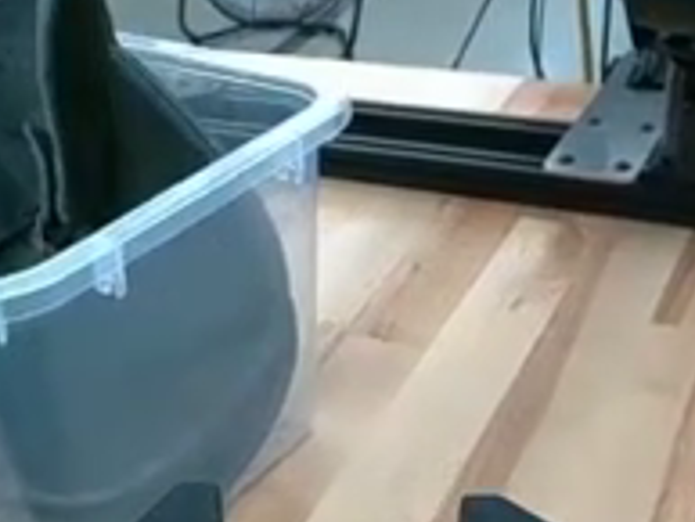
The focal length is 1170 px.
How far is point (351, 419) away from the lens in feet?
1.689

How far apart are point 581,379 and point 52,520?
246 mm

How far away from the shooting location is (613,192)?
640 millimetres

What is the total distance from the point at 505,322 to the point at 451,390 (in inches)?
2.30

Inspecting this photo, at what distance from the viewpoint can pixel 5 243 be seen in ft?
1.488

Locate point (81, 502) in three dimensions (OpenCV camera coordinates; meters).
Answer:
(-0.094, 0.085, 0.401)

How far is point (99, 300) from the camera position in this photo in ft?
1.216

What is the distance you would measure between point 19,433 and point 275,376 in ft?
0.423

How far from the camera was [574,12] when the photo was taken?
1185 millimetres

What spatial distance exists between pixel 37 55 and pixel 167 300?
135 mm

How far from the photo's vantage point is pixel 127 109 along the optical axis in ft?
1.579

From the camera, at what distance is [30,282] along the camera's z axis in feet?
1.112

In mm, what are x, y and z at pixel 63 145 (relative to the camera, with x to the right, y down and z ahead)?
(-114, -46, 461)

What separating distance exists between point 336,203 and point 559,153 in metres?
0.128

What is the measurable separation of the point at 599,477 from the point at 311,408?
0.406ft

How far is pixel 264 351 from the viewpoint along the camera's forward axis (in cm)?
45.9

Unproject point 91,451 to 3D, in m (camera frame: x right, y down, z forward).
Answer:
(-0.089, 0.066, 0.393)

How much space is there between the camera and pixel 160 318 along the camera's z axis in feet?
1.311
